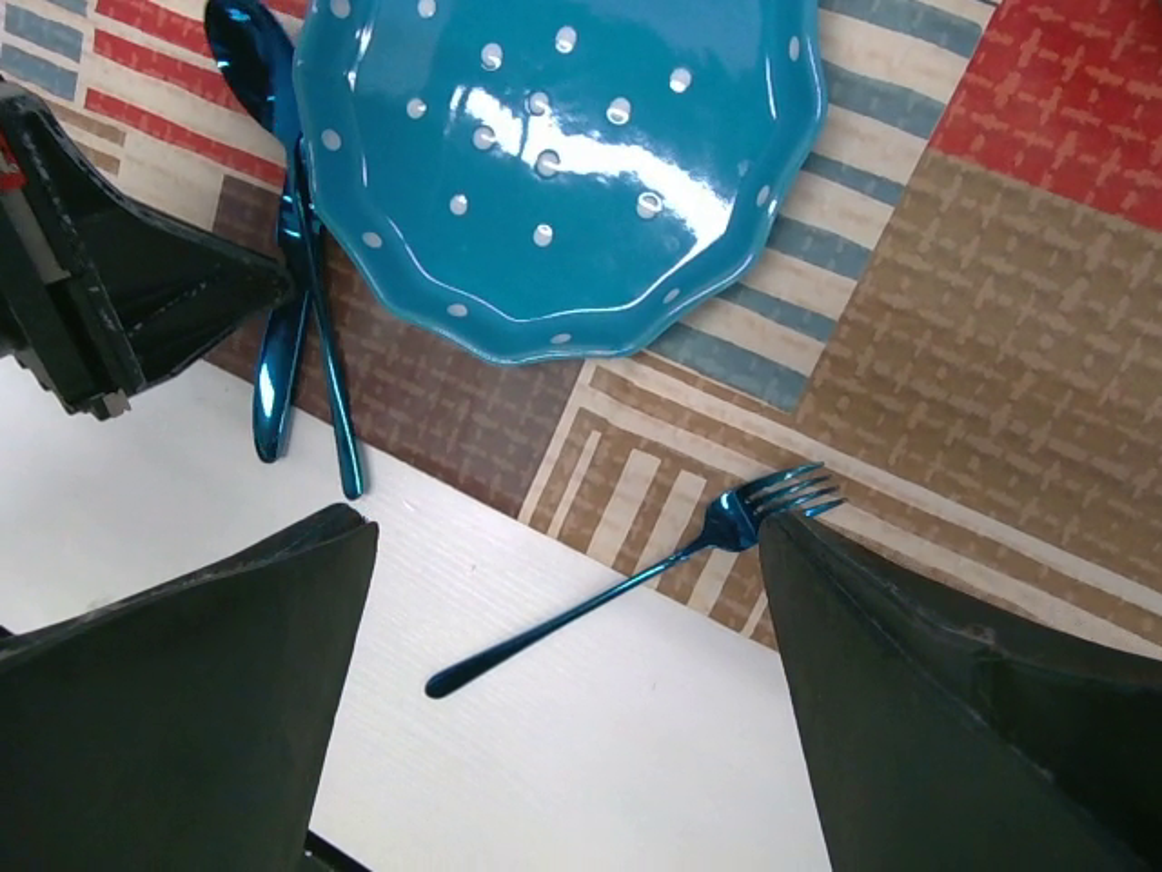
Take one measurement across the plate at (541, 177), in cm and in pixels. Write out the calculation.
True size ≈ 18.1 cm
Edges: (313, 181), (790, 181)
Size in pixels = 790 − 313 = 477 px
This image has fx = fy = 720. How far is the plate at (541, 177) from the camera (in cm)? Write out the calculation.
Depth = focal length × true size / size in pixels = 720 × 18.1 / 477 = 27.3 cm
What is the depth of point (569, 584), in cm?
30.9
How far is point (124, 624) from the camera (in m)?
0.08
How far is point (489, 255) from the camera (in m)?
0.28
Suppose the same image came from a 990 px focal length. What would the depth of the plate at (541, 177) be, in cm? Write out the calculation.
Depth = focal length × true size / size in pixels = 990 × 18.1 / 477 = 37.6 cm
